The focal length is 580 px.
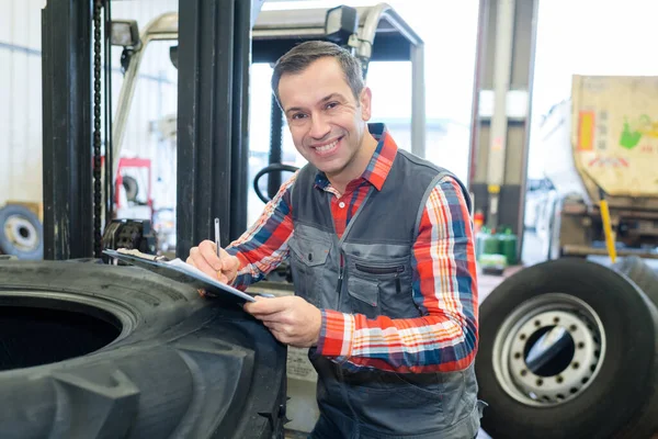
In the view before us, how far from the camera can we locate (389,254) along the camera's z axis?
1.38 meters

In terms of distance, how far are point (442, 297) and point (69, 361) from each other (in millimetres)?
724

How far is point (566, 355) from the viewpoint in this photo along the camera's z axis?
2.93 metres

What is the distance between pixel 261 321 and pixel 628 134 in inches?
224

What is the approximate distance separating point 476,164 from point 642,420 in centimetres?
692

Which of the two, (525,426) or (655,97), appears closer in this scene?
(525,426)

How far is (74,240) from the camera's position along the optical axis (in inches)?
81.2

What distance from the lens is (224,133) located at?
1.91 meters

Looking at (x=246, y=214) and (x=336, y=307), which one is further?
(x=246, y=214)

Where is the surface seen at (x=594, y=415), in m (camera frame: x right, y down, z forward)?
(1.06, 0.78, 2.33)

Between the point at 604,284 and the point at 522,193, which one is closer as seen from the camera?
the point at 604,284

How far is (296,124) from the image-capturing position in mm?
1430

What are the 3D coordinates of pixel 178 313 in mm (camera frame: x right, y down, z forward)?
(-334, 208, 1288)

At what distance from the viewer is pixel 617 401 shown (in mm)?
2312

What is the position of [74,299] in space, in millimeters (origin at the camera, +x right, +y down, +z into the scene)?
(-608, 189, 1387)

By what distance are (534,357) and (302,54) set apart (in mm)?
2278

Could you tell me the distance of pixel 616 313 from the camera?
2.50 meters

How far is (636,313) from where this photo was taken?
2451mm

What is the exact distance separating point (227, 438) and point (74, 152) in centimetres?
139

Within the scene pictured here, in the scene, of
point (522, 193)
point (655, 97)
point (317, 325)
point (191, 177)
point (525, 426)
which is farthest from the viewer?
point (522, 193)

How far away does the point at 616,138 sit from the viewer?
5.93 metres

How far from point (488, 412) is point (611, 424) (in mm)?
532

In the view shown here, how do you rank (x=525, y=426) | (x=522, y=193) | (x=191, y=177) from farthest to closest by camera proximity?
(x=522, y=193) > (x=525, y=426) > (x=191, y=177)
